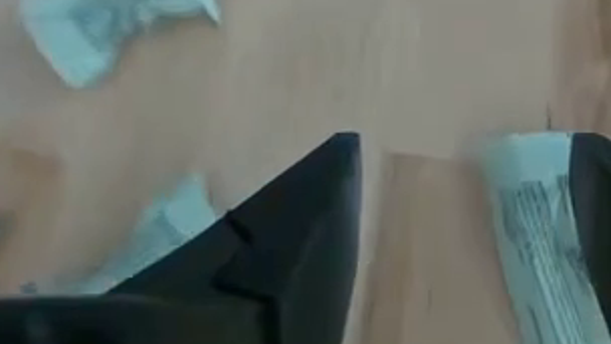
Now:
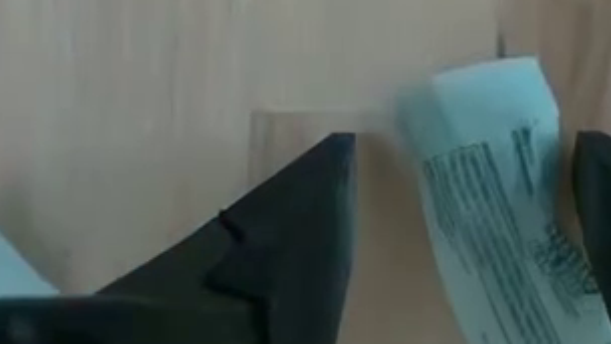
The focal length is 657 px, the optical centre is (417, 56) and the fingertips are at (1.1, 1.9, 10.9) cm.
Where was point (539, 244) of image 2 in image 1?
[571, 248]
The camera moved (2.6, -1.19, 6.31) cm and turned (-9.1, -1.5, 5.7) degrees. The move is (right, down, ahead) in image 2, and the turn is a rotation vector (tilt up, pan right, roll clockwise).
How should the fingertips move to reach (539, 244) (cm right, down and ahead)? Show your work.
In image 1: (571, 248)
Lens distortion: small
With the camera's turn undone = (571, 248) rotated by (9.1, 1.5, -5.7) degrees = (597, 123)
Shift in y = 123 − 244 = -121 px
Pixels from centre = 123 − 56 = 67 px
Depth = (focal length × move down − pixels from centre × move ahead) ÷ shift = (657 × (-1.19) − 67 × 6.31) ÷ (-121) = (-781.83 − 422.77) ÷ (-121) = -1204.6 ÷ (-121) = 10.0 cm
Right of the camera = (x − centre x) × depth ÷ focal length = (539 − 417) × 10.0 ÷ 657 = 1.9 cm
Down from the camera = (y − centre y) × depth ÷ focal length = (244 − 56) × 10.0 ÷ 657 = 2.9 cm
Offset = (right, down, depth) − fingertips = (1.9, 2.9, 10.0) − (1.1, 1.9, 10.9) = (0.8, 1.0, -0.9) cm
Would the fingertips close on that exact spot? yes
